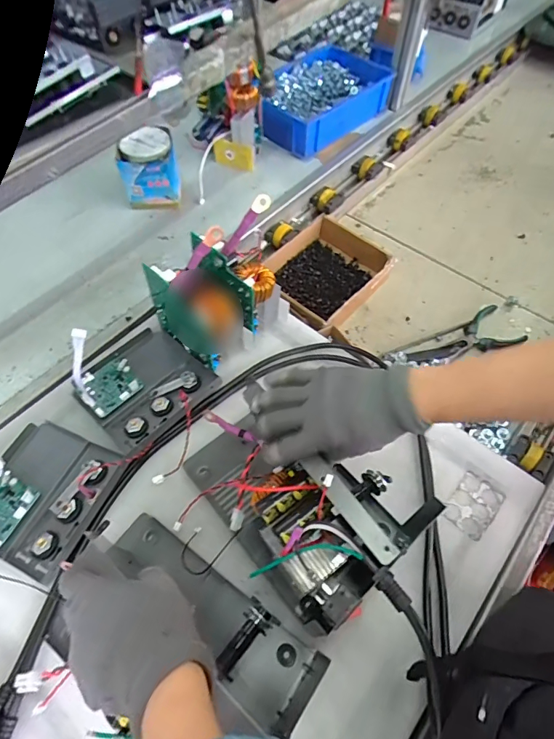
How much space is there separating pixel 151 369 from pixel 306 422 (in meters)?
0.326

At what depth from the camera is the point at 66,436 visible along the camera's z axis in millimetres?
559

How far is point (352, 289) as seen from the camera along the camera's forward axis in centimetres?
83.1

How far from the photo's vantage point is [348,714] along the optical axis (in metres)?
0.427

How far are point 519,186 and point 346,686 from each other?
3.215ft

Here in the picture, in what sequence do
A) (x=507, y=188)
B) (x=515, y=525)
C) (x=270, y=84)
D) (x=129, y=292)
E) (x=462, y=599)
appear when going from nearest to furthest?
1. (x=462, y=599)
2. (x=515, y=525)
3. (x=270, y=84)
4. (x=129, y=292)
5. (x=507, y=188)

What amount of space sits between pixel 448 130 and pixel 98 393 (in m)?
0.919

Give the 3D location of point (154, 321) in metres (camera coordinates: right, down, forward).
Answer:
(-0.187, -0.074, 0.662)

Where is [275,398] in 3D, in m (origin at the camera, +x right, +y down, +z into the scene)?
(-0.002, 0.027, 0.407)

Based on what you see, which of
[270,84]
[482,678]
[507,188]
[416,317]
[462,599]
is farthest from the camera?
[507,188]

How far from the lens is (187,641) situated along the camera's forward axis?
28.0cm

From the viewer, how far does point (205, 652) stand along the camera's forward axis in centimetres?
27.9

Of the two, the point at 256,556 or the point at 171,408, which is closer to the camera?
the point at 256,556

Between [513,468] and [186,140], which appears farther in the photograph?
[186,140]

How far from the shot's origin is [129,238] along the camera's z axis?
0.783 meters

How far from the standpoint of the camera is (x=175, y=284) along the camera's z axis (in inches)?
21.99

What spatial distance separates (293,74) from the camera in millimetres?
952

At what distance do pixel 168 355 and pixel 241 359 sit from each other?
108 mm

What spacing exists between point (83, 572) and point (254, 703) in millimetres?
229

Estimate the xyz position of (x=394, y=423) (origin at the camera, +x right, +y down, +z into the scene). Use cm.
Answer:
(10.1, 4.7, 37.5)

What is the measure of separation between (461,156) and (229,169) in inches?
20.04

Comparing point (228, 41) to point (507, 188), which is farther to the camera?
point (507, 188)

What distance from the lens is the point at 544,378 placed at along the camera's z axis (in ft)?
1.079
